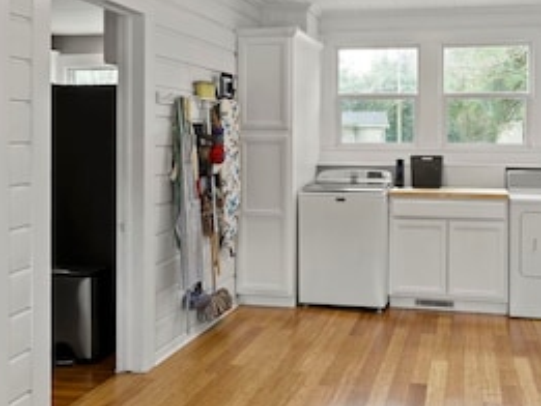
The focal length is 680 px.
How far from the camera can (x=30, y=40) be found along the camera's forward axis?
2787 millimetres

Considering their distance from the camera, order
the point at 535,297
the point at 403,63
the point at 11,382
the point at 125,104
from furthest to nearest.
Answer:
the point at 403,63, the point at 535,297, the point at 125,104, the point at 11,382

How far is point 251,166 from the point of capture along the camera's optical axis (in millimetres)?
5274

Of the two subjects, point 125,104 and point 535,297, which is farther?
point 535,297

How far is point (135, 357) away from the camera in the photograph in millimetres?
3974

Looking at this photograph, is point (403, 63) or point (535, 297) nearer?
point (535, 297)

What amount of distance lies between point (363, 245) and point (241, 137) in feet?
4.10

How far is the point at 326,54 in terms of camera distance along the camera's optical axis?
5951mm

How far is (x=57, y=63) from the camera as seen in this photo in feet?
23.9

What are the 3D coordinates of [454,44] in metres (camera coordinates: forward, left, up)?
(5.60, -1.60, 1.37)

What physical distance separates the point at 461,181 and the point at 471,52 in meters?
1.12

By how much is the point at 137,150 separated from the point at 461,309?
2.81 metres

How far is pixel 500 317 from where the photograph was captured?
498 cm

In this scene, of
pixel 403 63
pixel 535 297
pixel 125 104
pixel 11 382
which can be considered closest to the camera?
pixel 11 382

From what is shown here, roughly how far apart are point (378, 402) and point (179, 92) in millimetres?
2154

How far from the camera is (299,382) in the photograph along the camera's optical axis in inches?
149

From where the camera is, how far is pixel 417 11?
18.4 feet

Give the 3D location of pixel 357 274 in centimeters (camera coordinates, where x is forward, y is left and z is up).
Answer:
(520, -68, -53)

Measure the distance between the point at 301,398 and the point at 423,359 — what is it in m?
0.96

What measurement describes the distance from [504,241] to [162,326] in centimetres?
254

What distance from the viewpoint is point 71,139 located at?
427cm

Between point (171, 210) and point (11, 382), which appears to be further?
point (171, 210)

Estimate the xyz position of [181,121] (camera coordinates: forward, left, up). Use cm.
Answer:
(413, 53, 51)
